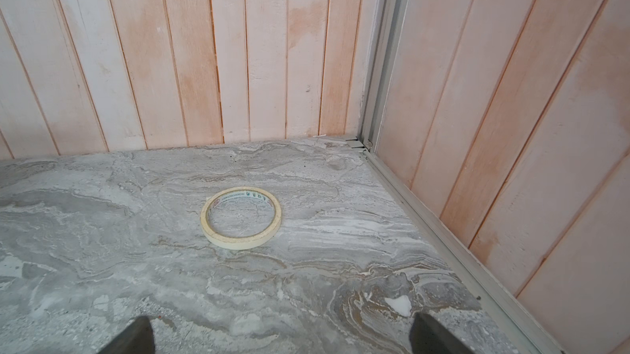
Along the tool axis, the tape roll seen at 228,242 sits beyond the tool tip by 15.9 cm.
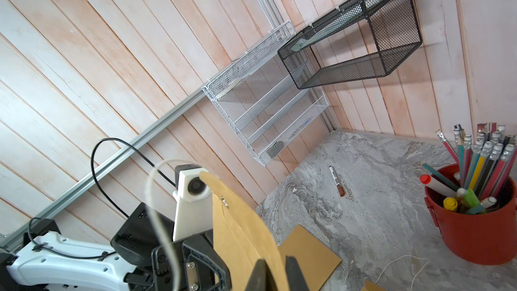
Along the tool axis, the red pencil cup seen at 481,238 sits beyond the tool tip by 14.4 cm.
